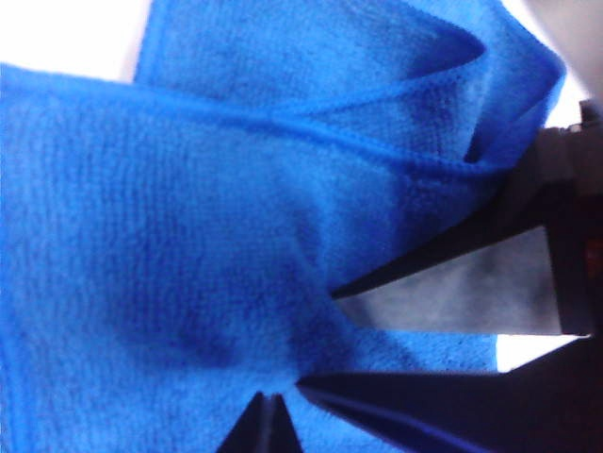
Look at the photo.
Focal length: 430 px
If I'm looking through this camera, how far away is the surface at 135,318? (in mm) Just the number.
107

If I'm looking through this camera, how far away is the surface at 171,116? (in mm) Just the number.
106

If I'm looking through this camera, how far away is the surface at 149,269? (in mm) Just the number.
107

